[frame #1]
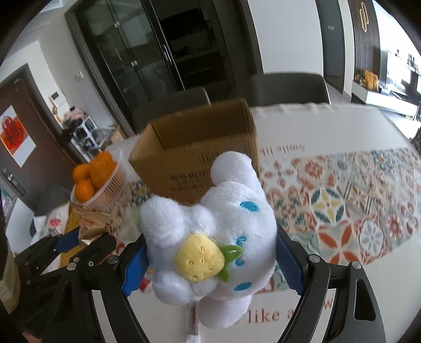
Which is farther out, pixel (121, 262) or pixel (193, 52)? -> pixel (193, 52)
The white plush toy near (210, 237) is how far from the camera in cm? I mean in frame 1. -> 8.2 cm
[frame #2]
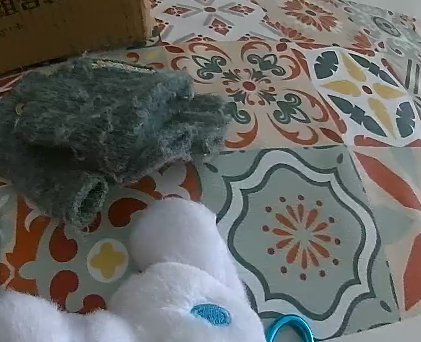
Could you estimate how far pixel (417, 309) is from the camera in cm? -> 14.5 cm
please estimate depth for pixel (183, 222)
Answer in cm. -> 12.7 cm
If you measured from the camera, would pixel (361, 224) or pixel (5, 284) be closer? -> pixel (5, 284)
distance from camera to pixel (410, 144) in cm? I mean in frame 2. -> 20.6 cm
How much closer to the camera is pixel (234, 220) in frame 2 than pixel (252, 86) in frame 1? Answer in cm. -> 40.9 cm
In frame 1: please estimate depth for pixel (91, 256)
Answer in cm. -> 10.1 cm
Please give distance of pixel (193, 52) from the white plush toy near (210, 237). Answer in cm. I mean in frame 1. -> 348.5 cm
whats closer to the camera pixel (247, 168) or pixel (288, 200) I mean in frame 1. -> pixel (247, 168)
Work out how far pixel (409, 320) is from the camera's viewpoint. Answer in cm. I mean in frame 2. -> 14.2 cm
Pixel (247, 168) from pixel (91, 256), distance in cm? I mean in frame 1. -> 15.4 cm
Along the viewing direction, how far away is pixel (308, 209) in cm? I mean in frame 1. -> 28.7 cm
